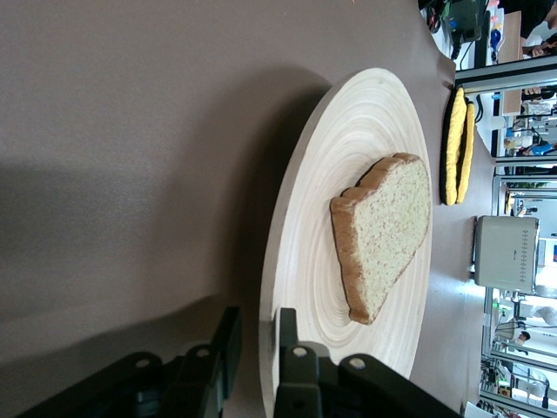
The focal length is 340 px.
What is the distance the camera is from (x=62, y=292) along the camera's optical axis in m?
0.120

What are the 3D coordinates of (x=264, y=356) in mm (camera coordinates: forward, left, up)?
(150, 8, -64)

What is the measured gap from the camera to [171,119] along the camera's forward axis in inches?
6.06

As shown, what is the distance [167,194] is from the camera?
154 millimetres

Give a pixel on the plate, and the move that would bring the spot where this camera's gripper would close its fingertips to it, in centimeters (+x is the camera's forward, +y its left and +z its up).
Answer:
[348,157], offset (9.3, -6.2, 10.5)

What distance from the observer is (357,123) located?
0.246 meters

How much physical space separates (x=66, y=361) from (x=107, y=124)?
0.295ft

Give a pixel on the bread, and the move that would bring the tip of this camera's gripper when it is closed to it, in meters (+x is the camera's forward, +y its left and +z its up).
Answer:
[386, 231], offset (0.127, -0.101, 0.046)

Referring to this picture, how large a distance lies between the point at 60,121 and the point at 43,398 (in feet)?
0.319

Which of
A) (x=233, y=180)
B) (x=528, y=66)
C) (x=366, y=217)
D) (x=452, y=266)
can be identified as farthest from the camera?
(x=452, y=266)

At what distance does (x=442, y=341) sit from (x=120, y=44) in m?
0.837

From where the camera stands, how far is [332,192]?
0.809ft

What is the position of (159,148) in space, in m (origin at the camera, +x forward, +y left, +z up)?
(0.150, 0.054, 0.029)

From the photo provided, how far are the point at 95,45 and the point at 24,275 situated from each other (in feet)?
0.282

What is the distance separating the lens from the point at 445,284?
2.435 ft

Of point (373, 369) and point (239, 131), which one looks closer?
point (373, 369)

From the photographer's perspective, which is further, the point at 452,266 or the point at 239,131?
the point at 452,266

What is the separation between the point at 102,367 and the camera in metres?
0.133

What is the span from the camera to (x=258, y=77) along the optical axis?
0.660 ft
